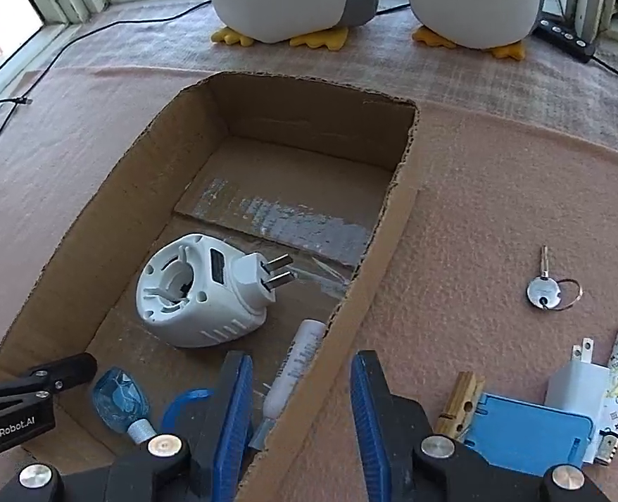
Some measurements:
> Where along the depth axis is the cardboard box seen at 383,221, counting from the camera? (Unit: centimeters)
19.6 centimeters
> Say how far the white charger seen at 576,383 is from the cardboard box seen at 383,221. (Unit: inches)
4.7 inches
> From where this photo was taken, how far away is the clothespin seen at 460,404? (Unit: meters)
0.191 meters
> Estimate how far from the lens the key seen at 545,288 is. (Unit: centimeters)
22.5 centimeters
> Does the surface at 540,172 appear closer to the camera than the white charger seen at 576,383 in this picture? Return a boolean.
false
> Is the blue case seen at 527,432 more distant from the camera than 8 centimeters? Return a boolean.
true
